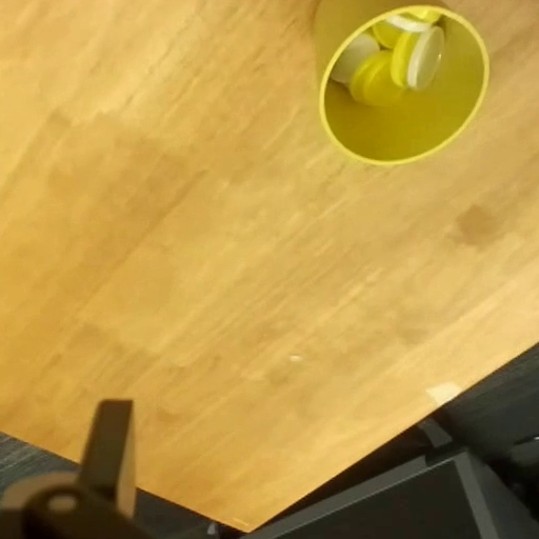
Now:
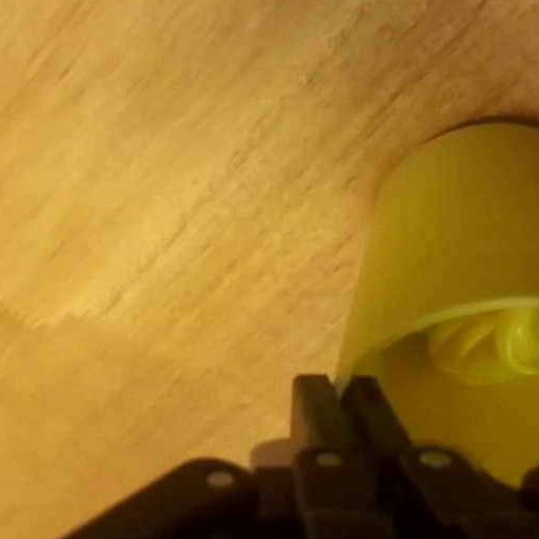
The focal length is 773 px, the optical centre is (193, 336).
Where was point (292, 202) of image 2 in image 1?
[231, 28]
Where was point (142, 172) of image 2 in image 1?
[148, 13]
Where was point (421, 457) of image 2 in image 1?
on the gripper
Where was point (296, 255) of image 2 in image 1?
[234, 62]
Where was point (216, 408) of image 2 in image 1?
[187, 176]
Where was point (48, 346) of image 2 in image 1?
[84, 138]
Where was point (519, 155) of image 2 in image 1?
out of view
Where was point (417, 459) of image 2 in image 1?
on the gripper
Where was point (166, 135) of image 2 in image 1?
out of view
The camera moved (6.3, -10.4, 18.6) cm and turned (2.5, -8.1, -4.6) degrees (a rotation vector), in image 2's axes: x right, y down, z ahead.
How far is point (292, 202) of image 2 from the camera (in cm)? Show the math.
Match in image 1: (231, 28)
Lens distortion: small
Without the rotation = (231, 28) rotated by (-2.5, 8.1, 4.6) degrees = (364, 69)
Parallax in y = 69 - 202 = -133 px
Pixels from centre = 69 - 336 = -267 px
Depth = (focal length * move down - pixels from centre * move ahead) / parallax = (773 * (-10.4) - (-267) * 18.6) / (-133) = (-8039.2 - (-4966.2)) / (-133) = -3073 / (-133) = 23.1 cm
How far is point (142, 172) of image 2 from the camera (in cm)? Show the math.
Match in image 1: (148, 13)
Lens distortion: small
Without the rotation = (148, 13) rotated by (-2.5, 8.1, 4.6) degrees = (282, 53)
Parallax in x = 282 - 142 = 140 px
Pixels from centre = 282 - 193 = 89 px
Depth = (focal length * move right - pixels from centre * move ahead) / parallax = (773 * 6.3 - 89 * 18.6) / 140 = (4869.9 - 1655.4) / 140 = 3214.5 / 140 = 23.0 cm
